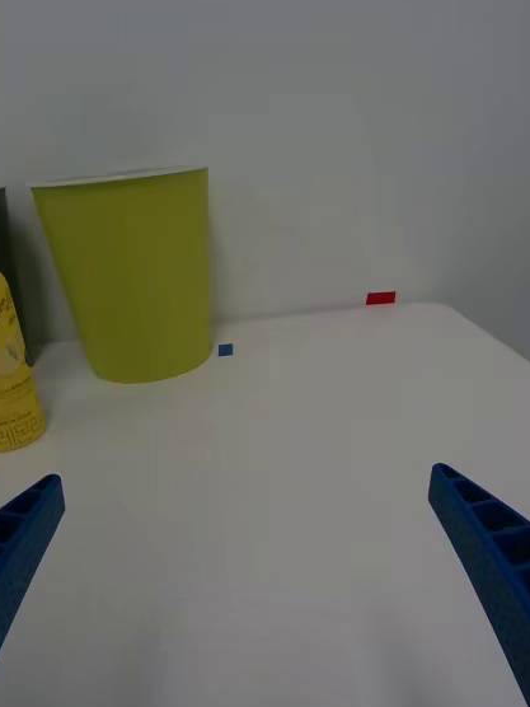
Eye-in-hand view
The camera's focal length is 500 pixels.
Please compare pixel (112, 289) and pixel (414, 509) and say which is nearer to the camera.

pixel (414, 509)

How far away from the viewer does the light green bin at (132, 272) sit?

about 51.4 centimetres

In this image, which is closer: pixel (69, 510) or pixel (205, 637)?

pixel (205, 637)

